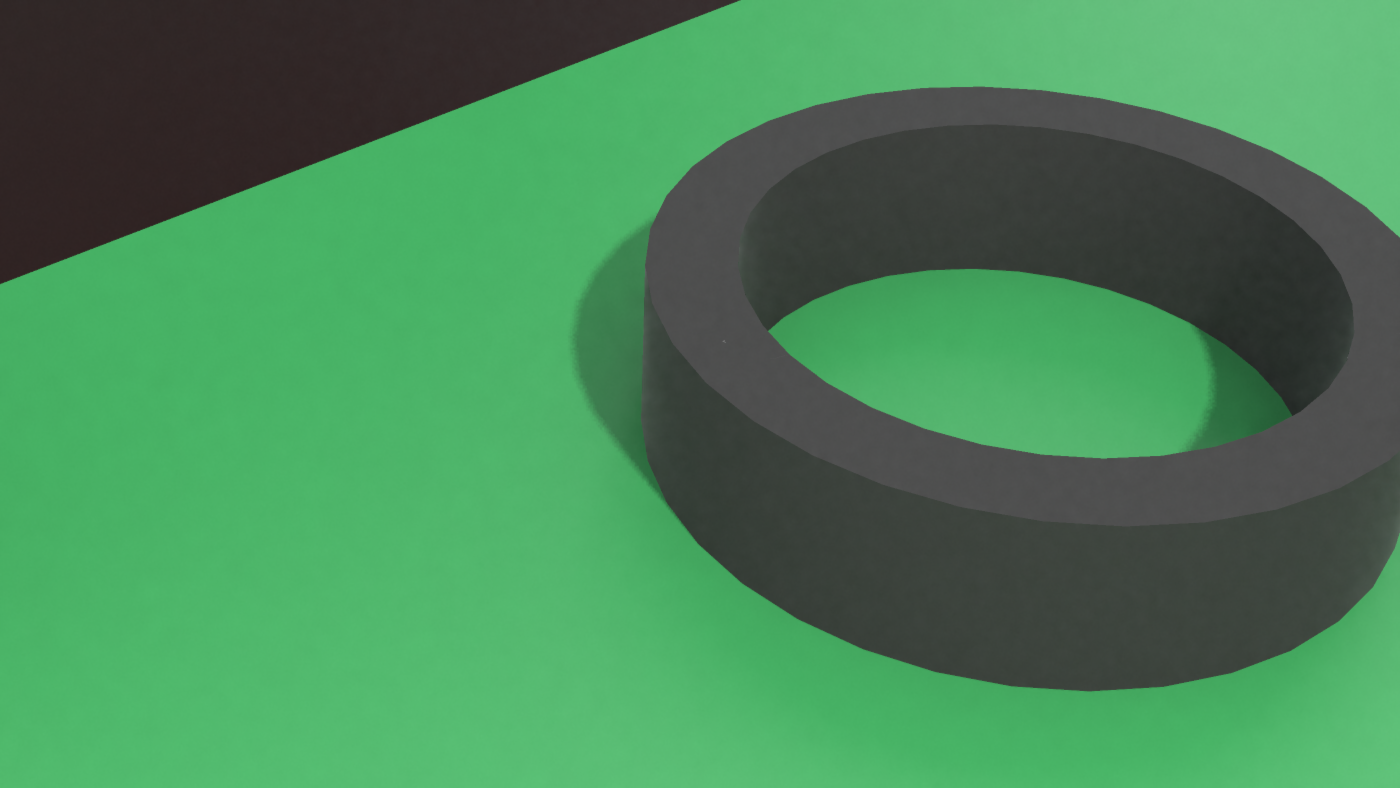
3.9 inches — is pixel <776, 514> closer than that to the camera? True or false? false
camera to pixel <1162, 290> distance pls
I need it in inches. 11.0 inches
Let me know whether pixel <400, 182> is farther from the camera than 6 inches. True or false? true
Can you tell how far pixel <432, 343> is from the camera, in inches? 10.5 inches
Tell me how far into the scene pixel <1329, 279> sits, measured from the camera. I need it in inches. 9.8 inches
